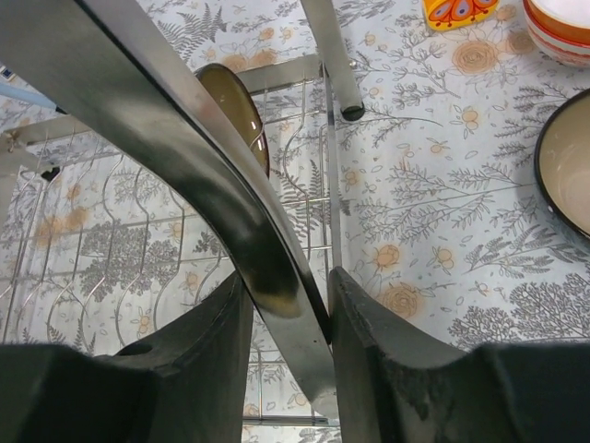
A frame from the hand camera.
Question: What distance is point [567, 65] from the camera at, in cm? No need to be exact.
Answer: 34 cm

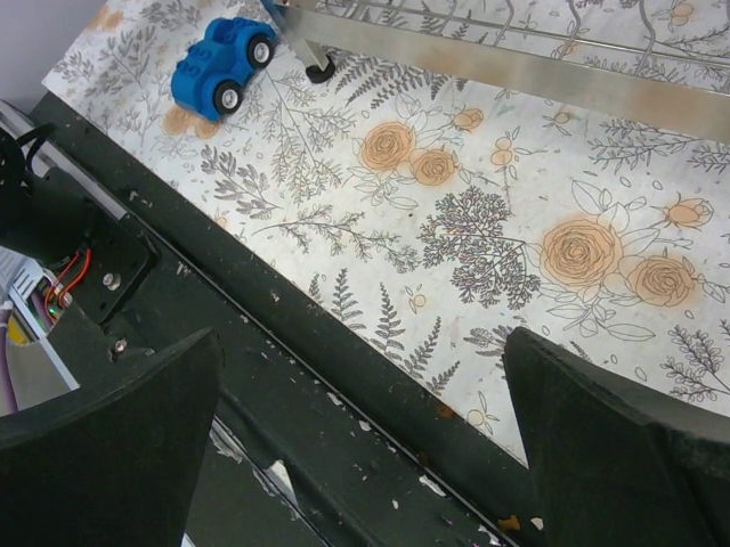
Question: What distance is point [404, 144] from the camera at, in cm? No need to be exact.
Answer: 33 cm

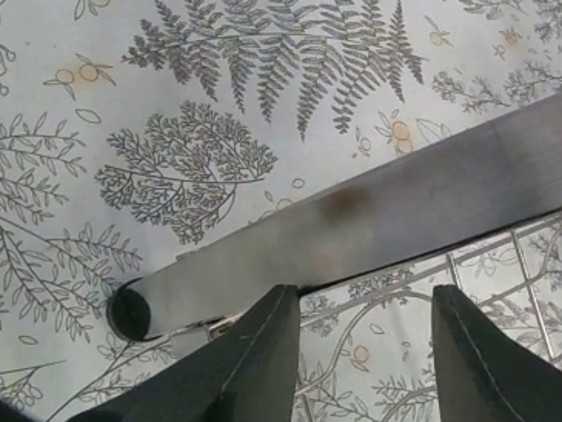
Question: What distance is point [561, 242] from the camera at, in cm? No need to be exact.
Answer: 37 cm

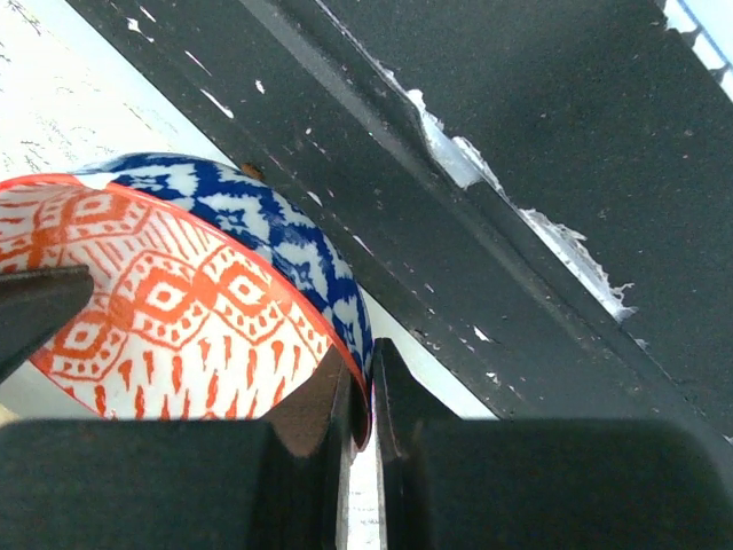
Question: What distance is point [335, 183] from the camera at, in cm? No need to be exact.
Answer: 18 cm

